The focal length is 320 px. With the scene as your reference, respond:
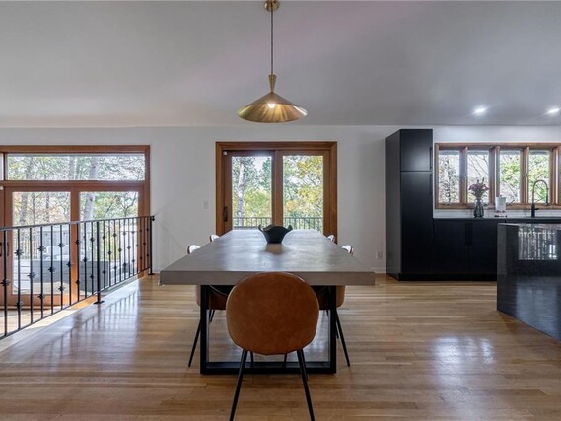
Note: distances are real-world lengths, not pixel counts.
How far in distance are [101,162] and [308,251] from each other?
417 centimetres

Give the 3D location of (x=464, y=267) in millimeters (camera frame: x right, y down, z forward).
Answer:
(2460, 764, 4317)

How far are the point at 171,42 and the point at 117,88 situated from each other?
1.12 meters

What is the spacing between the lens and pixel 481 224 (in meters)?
4.30

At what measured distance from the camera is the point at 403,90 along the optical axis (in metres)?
3.98

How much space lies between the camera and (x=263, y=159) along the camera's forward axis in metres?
4.93

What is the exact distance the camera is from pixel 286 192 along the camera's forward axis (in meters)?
4.94

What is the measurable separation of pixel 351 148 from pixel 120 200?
3596mm

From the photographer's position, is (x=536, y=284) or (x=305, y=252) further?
(x=536, y=284)

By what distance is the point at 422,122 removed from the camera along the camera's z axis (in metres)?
4.73

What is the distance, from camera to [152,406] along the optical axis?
1.65 meters

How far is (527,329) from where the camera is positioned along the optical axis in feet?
8.78

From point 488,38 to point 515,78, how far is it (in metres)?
0.87

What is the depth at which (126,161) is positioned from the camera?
4857mm

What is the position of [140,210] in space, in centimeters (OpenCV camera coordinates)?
(-214, 0, 486)

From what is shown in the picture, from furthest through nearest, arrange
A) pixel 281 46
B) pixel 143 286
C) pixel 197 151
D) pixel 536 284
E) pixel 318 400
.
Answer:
pixel 197 151
pixel 143 286
pixel 281 46
pixel 536 284
pixel 318 400

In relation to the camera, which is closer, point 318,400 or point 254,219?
point 318,400

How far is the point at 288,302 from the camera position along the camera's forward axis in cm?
140

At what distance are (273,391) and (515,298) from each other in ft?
8.05

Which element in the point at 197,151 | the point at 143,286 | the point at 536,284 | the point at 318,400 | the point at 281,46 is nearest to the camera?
the point at 318,400

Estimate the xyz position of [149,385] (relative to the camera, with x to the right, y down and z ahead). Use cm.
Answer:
(-76, 101, 184)

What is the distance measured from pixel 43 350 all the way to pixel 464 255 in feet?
15.2

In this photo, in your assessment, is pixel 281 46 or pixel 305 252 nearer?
pixel 305 252
